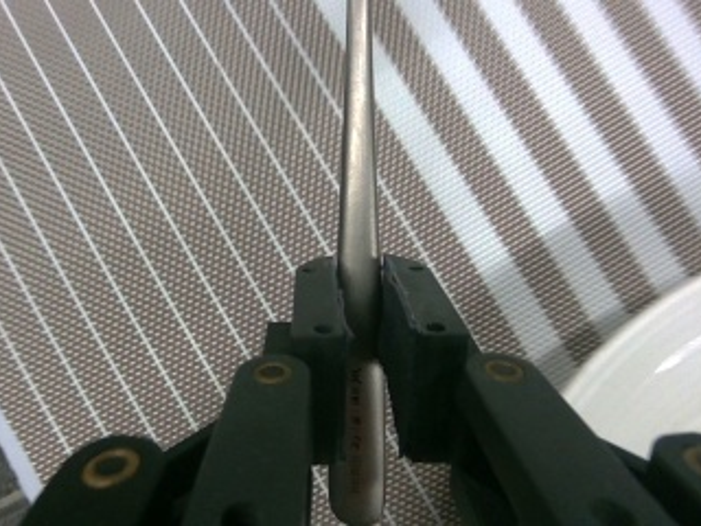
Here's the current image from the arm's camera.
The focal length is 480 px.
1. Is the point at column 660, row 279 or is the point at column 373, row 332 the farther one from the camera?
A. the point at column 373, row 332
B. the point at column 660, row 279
B
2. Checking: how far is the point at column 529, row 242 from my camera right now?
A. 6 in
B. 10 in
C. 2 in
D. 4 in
A
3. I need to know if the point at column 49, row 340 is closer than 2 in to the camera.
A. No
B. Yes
A
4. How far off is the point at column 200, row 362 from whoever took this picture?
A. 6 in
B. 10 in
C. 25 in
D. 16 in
A
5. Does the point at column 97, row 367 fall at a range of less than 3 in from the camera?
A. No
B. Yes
A
